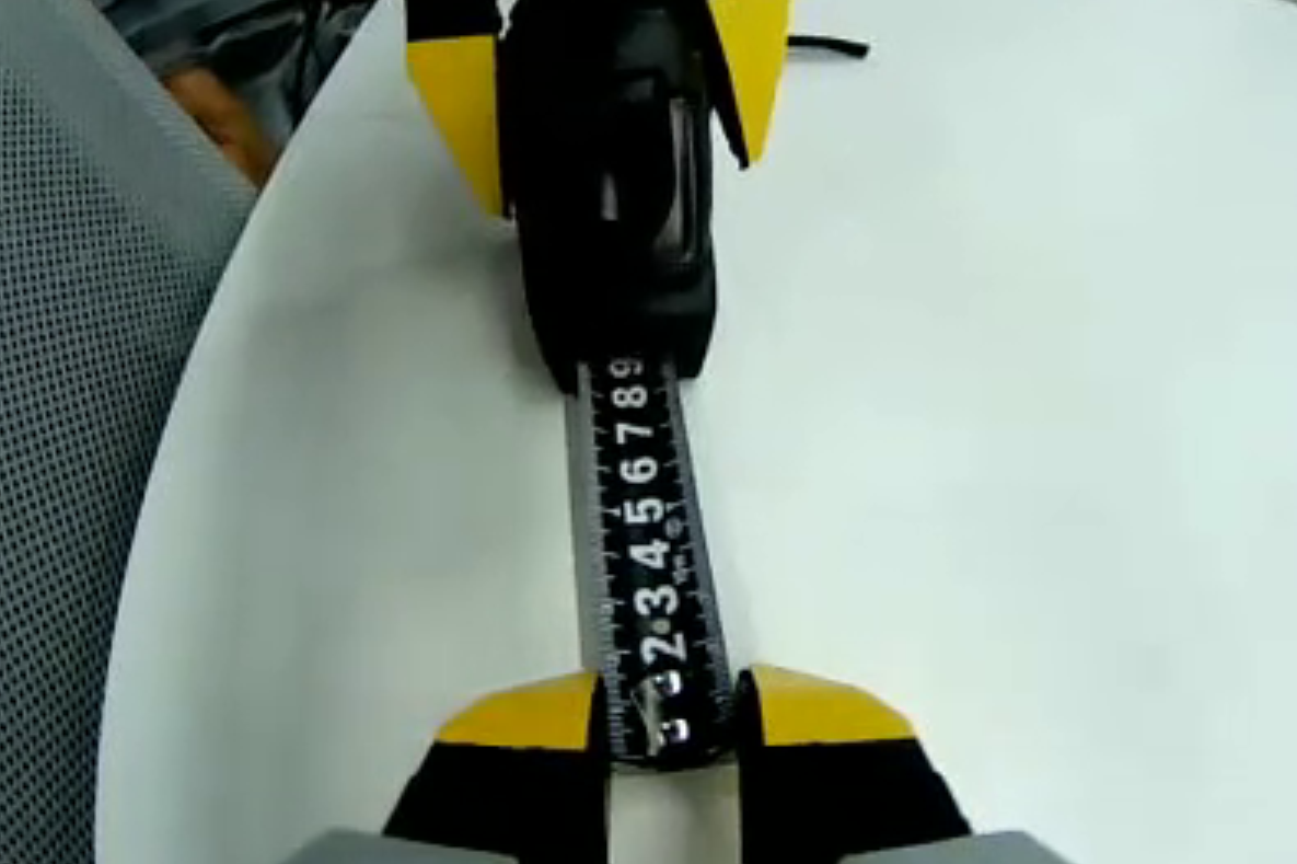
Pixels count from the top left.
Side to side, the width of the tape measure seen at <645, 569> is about 0.025 meters.
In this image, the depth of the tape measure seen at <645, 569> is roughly 0.131 meters.
